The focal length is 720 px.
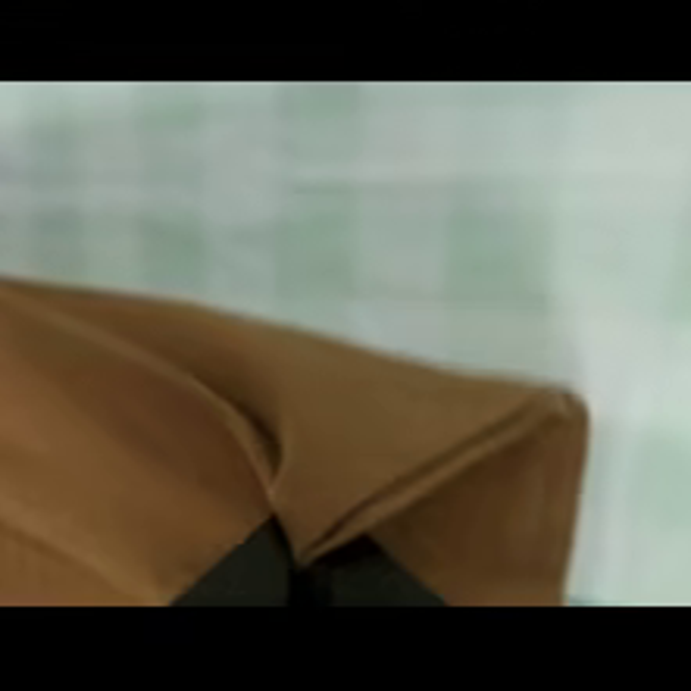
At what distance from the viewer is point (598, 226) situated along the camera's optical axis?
0.857ft

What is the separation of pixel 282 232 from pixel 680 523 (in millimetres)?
197

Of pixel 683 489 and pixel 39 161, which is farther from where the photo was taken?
pixel 39 161

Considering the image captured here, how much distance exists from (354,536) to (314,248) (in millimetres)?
169

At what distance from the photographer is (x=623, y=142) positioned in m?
0.25

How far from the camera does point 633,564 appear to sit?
286 millimetres

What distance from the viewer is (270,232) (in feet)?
1.06

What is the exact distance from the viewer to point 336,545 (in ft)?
0.53

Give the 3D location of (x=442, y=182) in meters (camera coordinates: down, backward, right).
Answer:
(-0.062, -0.282, 0.037)

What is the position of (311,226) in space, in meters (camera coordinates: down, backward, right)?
(-0.051, -0.314, -0.015)

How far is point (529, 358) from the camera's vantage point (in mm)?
284

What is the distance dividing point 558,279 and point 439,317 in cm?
4.9

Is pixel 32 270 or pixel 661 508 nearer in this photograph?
pixel 661 508

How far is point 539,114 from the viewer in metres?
0.26

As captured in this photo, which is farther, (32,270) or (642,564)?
(32,270)

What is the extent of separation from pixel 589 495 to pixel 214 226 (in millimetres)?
202

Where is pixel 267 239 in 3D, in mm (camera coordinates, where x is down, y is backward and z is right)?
(-48, -325, -35)

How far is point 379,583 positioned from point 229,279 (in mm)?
224

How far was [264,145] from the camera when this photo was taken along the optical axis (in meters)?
0.31

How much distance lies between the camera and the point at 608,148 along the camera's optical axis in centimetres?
25.4

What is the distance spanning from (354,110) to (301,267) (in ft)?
0.23
